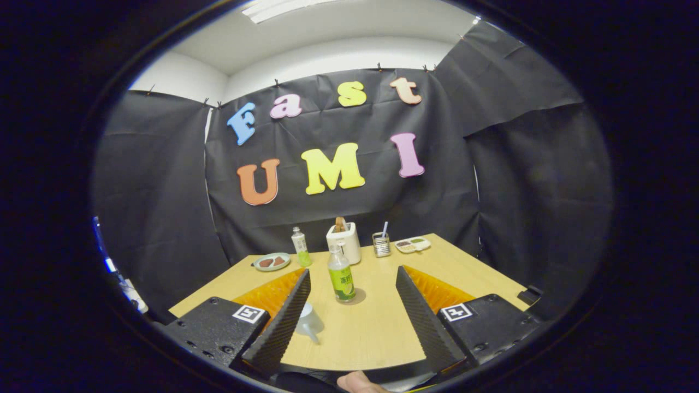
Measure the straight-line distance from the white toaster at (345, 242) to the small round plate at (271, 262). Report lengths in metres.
0.410
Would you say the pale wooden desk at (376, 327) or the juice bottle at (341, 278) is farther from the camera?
juice bottle
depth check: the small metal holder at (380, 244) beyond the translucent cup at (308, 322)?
Yes.
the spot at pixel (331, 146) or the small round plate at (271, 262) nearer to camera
small round plate at (271, 262)
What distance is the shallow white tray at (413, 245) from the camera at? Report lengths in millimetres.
739
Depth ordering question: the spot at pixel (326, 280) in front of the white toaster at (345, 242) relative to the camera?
Yes.
